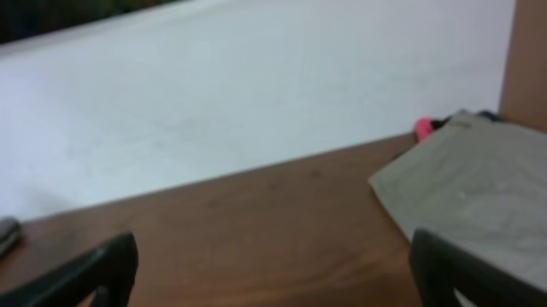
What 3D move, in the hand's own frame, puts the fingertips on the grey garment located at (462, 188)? Right: 11.1in, down: 5.7in, forward: 10.9in.
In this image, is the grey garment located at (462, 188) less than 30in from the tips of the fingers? Yes.
